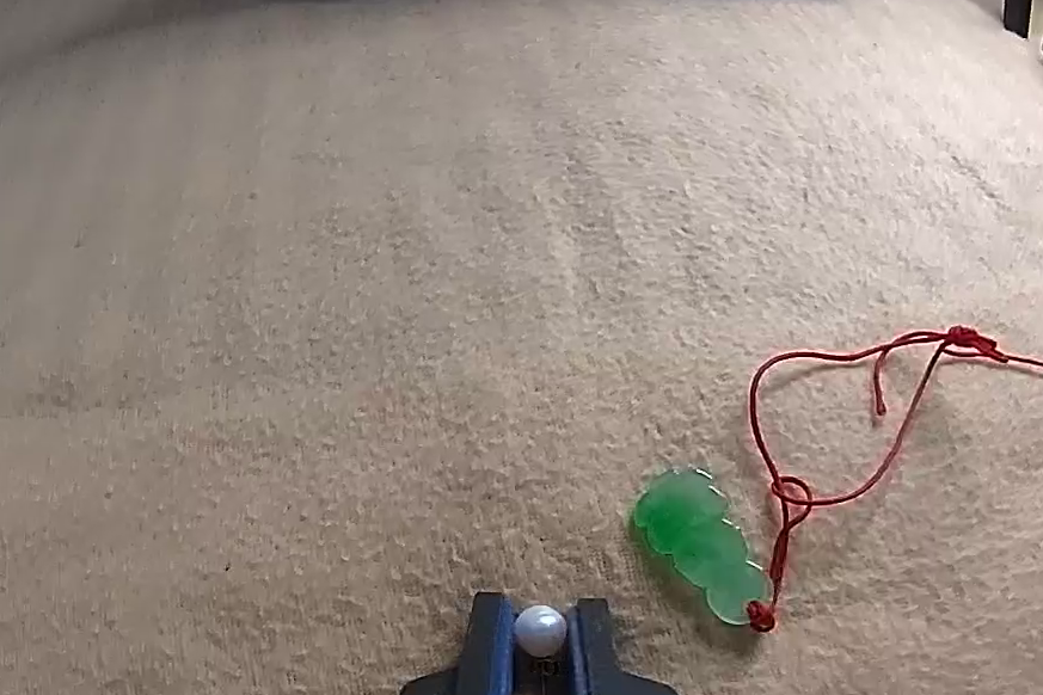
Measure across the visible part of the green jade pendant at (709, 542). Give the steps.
Actual size ≈ 3.0 cm
Endpoints: (649, 484), (767, 598)
Size in pixels = √((767 - 649)² + (598 - 484)²) = 164 px
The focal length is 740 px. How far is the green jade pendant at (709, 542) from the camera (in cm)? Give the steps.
Depth = focal length × actual size / size in pixels = 740 × 3.0 / 164 = 13.5 cm
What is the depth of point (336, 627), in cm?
11.9
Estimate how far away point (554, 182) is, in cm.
17.8
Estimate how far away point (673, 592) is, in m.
0.124
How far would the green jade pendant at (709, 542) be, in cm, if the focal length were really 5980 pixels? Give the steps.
Depth = focal length × actual size / size in pixels = 5980 × 3.0 / 164 = 109.4 cm
